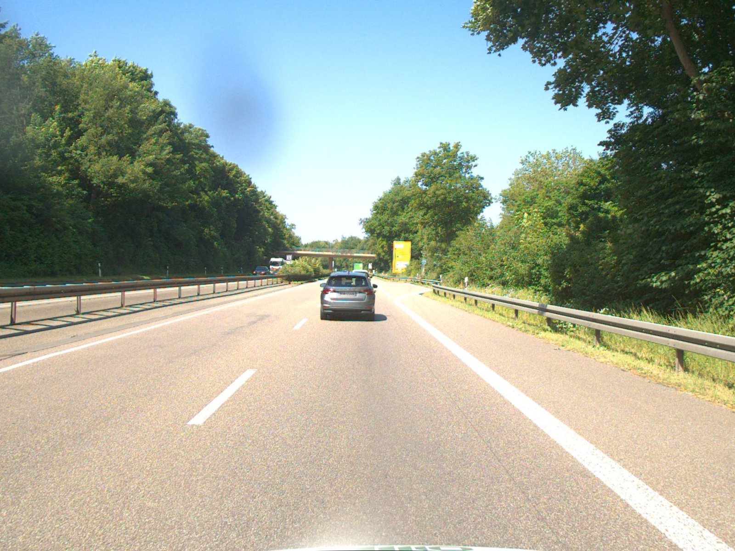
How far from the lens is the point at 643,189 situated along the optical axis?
16.1 metres

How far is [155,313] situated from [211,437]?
18525 millimetres

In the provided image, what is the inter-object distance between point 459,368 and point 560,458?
221 inches

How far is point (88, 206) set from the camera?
72438 millimetres

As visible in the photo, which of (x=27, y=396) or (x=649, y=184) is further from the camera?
(x=649, y=184)

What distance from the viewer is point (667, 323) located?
1424cm

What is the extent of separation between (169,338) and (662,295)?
437 inches

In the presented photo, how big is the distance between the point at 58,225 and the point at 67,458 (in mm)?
56072

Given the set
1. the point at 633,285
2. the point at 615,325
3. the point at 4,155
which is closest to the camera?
the point at 615,325

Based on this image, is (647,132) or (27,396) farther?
(647,132)

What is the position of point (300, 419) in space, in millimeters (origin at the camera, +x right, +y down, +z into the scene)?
(-698, 1434, 7752)

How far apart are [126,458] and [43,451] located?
82 cm

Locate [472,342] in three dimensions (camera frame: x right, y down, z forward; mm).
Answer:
(2375, 1431, 16681)

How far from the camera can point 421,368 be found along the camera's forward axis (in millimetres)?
11978

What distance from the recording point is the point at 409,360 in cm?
1309

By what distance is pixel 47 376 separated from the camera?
10.6m

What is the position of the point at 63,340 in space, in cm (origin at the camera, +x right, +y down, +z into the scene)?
(-645, 132, 1579)

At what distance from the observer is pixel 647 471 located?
19.3 feet

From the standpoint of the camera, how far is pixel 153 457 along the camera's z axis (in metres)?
6.20

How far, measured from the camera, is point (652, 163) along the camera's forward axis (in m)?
15.2

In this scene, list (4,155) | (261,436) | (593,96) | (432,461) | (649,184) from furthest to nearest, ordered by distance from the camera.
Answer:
1. (4,155)
2. (593,96)
3. (649,184)
4. (261,436)
5. (432,461)

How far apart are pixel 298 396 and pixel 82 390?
2812mm

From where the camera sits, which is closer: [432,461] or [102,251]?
[432,461]
